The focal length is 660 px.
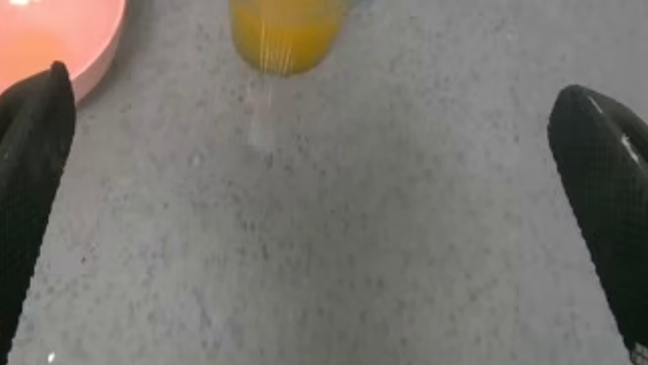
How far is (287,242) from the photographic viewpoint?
40.0 centimetres

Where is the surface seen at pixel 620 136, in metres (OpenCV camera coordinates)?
(0.045, -0.007, 0.106)

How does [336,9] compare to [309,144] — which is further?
[309,144]

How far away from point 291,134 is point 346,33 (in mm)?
91

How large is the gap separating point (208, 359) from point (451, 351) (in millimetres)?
137

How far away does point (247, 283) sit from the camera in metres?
0.386

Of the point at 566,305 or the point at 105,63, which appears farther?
the point at 566,305

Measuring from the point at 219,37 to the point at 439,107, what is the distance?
0.520ft

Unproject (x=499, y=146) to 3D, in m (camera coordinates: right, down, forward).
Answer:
(0.114, -0.025, 0.446)

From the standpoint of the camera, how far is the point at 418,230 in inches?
16.33

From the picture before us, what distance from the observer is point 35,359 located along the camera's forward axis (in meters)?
0.353

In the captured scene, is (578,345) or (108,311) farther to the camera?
(578,345)

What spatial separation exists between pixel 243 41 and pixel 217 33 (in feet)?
0.128

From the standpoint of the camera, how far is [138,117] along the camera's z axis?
16.38 inches

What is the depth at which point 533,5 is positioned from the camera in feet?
1.626

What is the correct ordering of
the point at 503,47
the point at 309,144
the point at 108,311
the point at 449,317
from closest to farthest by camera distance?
the point at 108,311, the point at 449,317, the point at 309,144, the point at 503,47

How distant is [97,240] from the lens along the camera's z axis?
382 mm

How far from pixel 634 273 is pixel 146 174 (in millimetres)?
339

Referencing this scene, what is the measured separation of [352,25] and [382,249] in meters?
0.164

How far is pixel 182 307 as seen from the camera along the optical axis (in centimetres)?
37.6

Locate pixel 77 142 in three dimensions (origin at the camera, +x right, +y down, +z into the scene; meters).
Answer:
(-0.157, -0.026, 0.404)

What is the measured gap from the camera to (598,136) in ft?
0.363

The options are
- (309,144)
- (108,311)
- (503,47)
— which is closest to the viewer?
(108,311)
